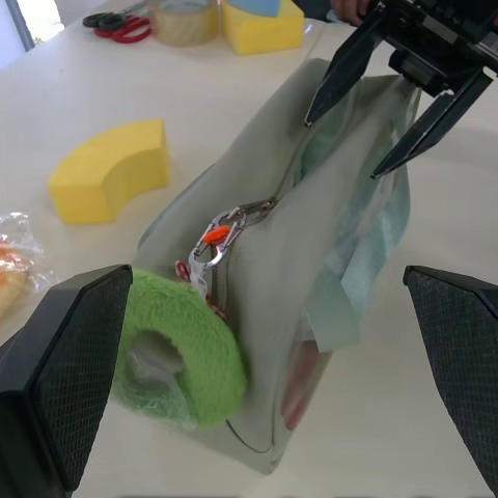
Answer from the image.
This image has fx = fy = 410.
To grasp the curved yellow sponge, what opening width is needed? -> Around 6.7 centimeters, I'd say.
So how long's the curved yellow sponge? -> It comes to about 11.7 centimeters.
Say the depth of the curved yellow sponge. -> 35.5 centimeters from the camera.
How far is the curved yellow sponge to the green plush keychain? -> They're about 25.9 centimeters apart.
